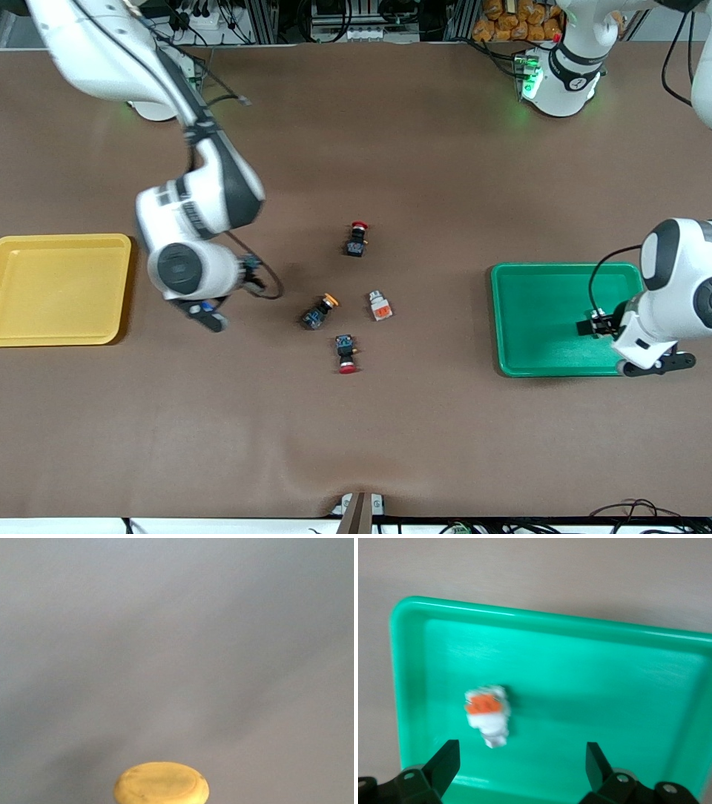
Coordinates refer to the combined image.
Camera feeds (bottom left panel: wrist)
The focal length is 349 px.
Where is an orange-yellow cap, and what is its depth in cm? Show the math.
Location: (160, 791)
Endpoints: (113, 791), (208, 791)
Size in the image = 208 - 113 = 95 px
Physical size ≈ 3.9 cm
Distance from the camera = focal length · physical size / size in the image = 349 · 3.9 / 95 = 14.3 cm
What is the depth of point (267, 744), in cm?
29.6
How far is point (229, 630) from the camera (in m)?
0.252
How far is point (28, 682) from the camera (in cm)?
23.8
